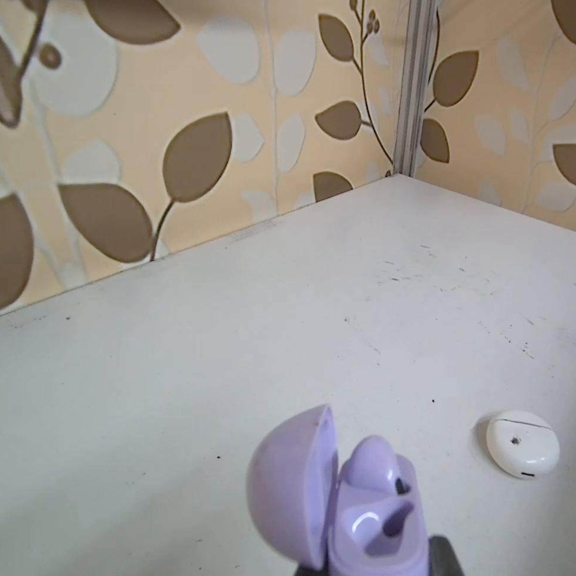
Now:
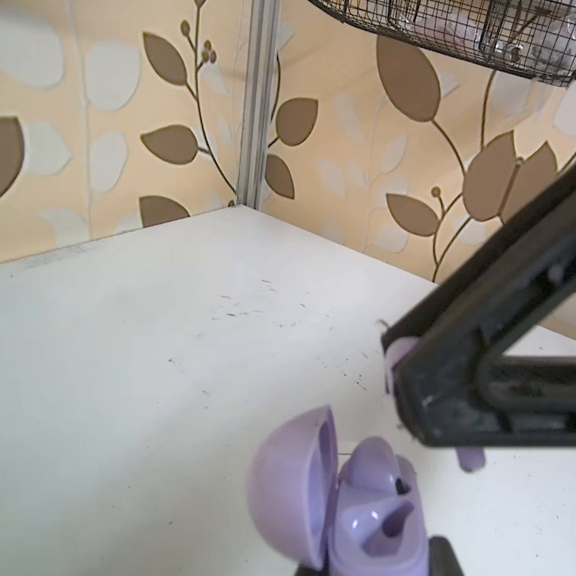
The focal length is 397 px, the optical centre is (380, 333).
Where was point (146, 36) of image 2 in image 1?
[321, 18]
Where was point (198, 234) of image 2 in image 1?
[361, 205]
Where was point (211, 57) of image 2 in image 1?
[375, 27]
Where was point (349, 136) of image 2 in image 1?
[512, 85]
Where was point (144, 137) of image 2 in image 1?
[317, 117]
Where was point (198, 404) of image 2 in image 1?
[371, 361]
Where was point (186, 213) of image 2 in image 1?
[350, 186]
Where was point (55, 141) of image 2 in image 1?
[252, 130]
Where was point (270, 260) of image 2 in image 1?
[428, 225]
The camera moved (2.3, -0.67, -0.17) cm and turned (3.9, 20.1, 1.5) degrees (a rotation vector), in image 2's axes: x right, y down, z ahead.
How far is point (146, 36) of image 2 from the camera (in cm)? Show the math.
Match in image 1: (321, 18)
Lens distortion: small, but non-square pixels can throw off triangulation
Depth by eye ≈ 50.2 cm
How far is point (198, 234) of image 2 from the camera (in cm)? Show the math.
Match in image 1: (361, 205)
Lens distortion: small, but non-square pixels can throw off triangulation
Depth by eye ≈ 59.1 cm
